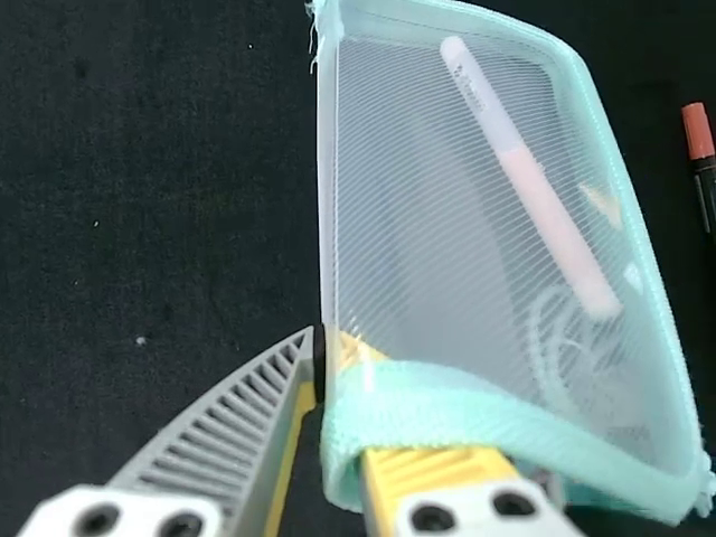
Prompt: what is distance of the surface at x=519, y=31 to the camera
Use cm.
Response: 21.0 centimetres from the camera.

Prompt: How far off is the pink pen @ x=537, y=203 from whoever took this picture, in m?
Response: That's 0.180 metres.

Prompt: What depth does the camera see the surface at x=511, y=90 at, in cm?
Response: It's roughly 20.5 centimetres from the lens.

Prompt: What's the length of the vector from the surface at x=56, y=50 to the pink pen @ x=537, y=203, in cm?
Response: I'd say 22.5 centimetres.

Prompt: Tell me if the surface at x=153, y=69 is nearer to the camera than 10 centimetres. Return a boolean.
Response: false

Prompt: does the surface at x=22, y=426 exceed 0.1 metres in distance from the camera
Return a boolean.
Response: true

